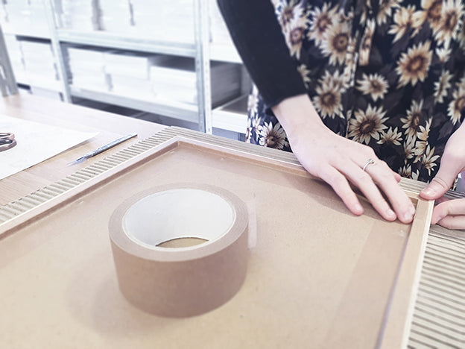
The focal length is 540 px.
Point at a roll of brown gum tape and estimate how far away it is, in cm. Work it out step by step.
Pixel: (180, 265)
Edge pixels: (116, 269), (247, 224)
Span in pixels = sqrt((247 - 116)^2 + (269 - 224)^2) = 139 px
Physical span: about 12.5 cm
Distance from the camera = focal length * physical span / span in pixels = 540 * 12.5 / 139 = 48.6 cm
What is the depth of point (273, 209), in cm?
62.1
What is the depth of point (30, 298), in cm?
50.9
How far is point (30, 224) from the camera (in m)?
0.59
